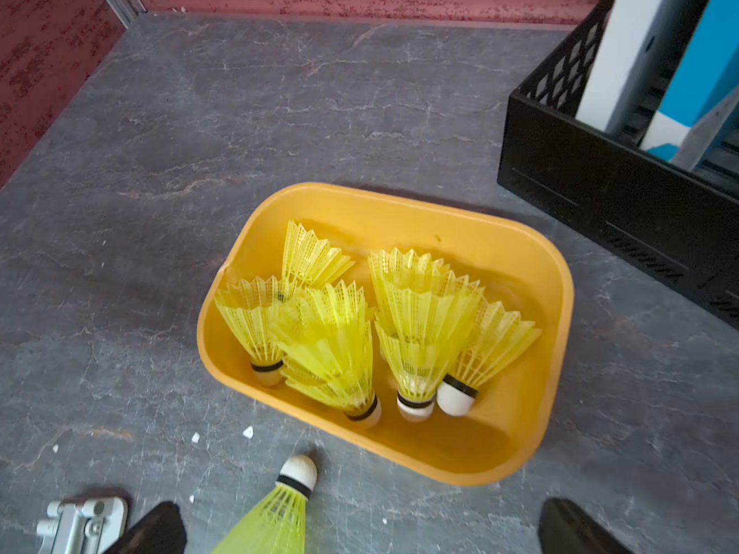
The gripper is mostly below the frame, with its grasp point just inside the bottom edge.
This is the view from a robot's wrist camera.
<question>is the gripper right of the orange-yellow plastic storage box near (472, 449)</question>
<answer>no</answer>
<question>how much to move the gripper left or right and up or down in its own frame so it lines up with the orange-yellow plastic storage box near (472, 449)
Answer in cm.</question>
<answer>Move the gripper 8cm to the right and 11cm down.</answer>
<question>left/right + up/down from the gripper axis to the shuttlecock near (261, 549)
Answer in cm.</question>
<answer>Aligning the claw with the shuttlecock near (261, 549) in the tool frame takes 6cm to the left and 14cm down.</answer>
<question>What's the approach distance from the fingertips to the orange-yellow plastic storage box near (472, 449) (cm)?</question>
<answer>About 13cm, forward only.</answer>
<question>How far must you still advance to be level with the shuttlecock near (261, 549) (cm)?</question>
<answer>Estimated 8cm.</answer>
